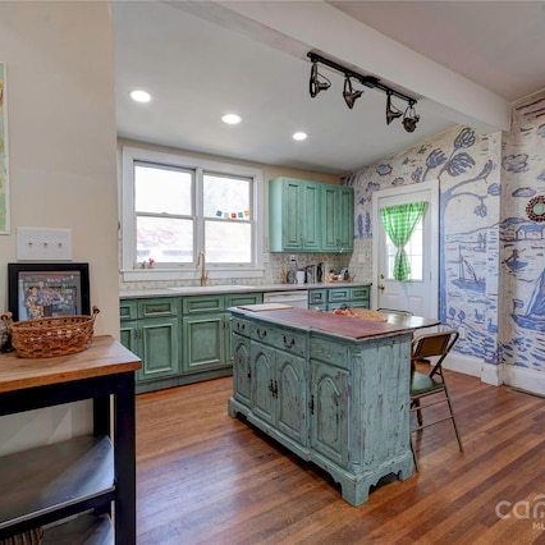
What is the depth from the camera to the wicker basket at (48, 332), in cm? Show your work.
Opposite edges: (8, 328), (100, 312)
Physical span across the view ≈ 29.5 cm
Span in pixels = √((100 − 8)² + (328 − 312)²) = 93 px
Focal length ≈ 360 px
Distance from the camera = focal length × physical span ÷ span in pixels = 360 × 29.5 ÷ 93 = 114.2 cm
